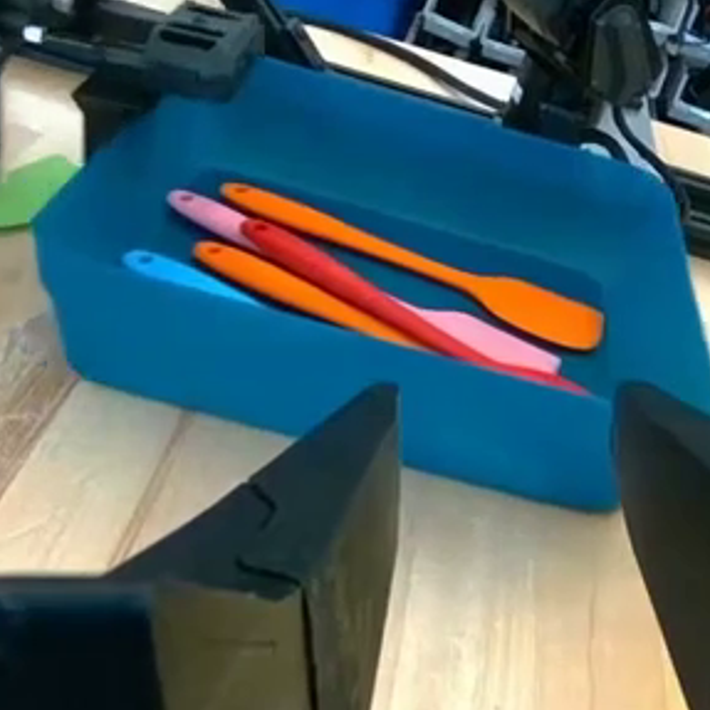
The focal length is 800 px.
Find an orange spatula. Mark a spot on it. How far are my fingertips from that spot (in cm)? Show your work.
Where the fingertips would meet: at (504, 411), depth ≈ 10.9 cm
Orange spatula: at (530, 307), depth ≈ 40.2 cm
Forward = object depth − fingertip depth = 40.2 − 10.9 = 29.3 cm
Right of the fingertips ≈ 4.2 cm
Down from the fingertips ≈ -0.2 cm
Distance = √(forward² + right² + down²) = √(29.3² + 4.2² + (-0.2)²) = 29.6 cm
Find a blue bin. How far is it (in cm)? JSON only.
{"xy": [513, 206], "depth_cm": 43.9}
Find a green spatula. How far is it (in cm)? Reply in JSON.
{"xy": [3, 206], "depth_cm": 37.0}
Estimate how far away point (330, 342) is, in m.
0.275
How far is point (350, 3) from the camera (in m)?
2.007
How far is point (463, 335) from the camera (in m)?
0.366
